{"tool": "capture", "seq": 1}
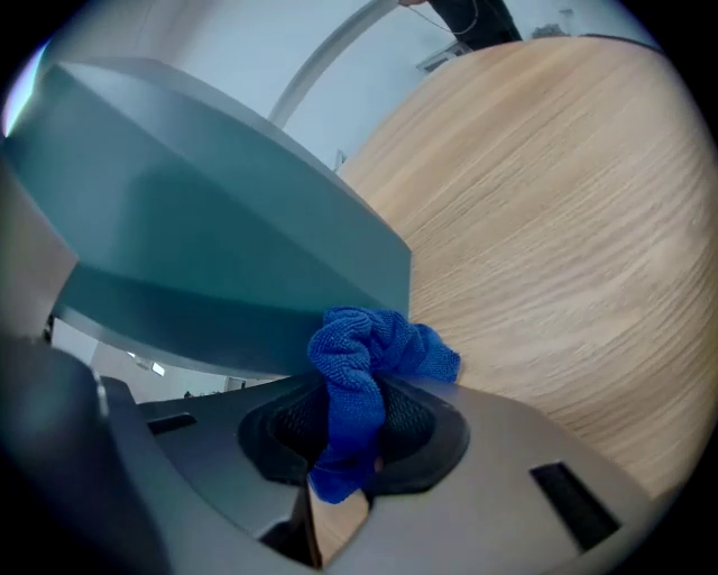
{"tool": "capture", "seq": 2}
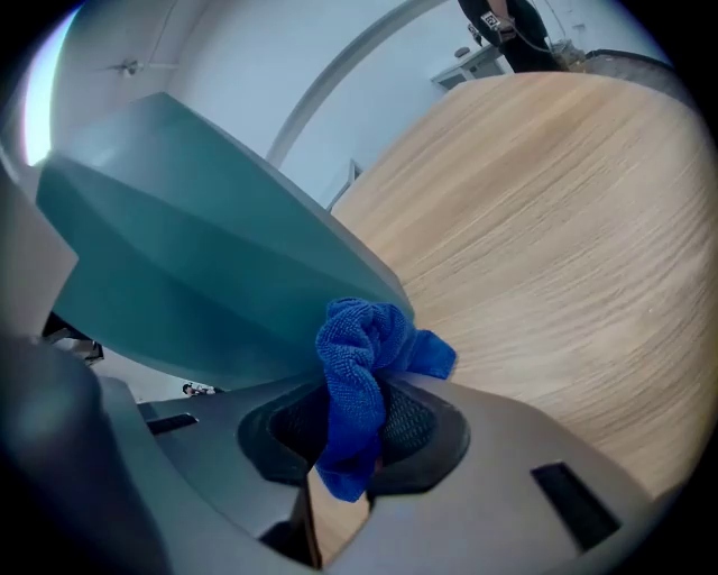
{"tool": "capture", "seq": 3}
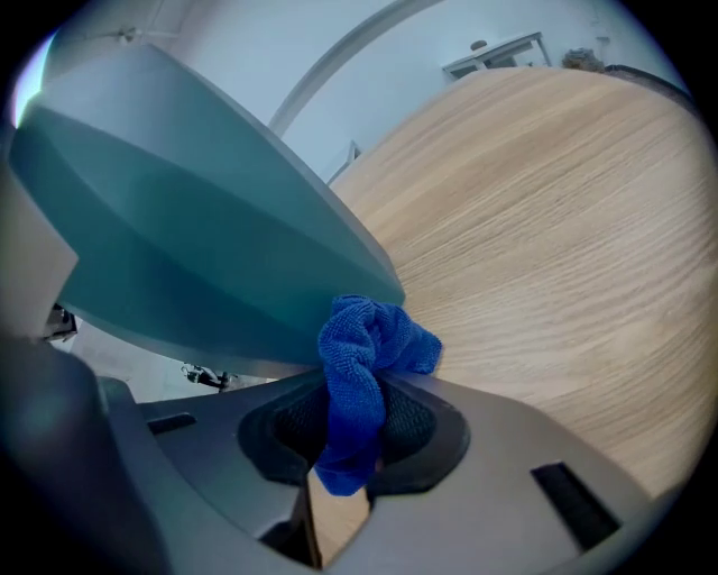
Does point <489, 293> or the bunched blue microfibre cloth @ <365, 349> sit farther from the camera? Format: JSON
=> {"value": "point <489, 293>"}
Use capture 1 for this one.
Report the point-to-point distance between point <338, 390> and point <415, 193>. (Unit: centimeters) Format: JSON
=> {"value_cm": 19.6}
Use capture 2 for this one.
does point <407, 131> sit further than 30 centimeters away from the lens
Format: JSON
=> {"value": true}
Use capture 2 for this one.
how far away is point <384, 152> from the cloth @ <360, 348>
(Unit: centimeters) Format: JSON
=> {"value_cm": 76.3}
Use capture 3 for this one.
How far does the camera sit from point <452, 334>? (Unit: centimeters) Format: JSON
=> {"value_cm": 11.7}
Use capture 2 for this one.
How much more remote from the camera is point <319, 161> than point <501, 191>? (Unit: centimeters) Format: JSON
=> {"value_cm": 148.1}
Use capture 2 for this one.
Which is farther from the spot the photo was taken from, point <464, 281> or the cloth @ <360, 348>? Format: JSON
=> {"value": "point <464, 281>"}
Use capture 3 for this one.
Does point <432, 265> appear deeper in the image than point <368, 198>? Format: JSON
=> {"value": false}
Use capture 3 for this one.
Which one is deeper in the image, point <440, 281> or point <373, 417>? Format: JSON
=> {"value": "point <440, 281>"}
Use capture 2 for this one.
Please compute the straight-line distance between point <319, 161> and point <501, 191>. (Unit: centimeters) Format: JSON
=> {"value_cm": 201.9}
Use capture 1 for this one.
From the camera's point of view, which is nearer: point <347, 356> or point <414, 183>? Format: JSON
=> {"value": "point <347, 356>"}
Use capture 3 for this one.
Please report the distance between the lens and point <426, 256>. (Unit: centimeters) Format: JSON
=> {"value_cm": 15.7}
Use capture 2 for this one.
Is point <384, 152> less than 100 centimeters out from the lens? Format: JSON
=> {"value": true}
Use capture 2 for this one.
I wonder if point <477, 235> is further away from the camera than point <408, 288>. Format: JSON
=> {"value": false}
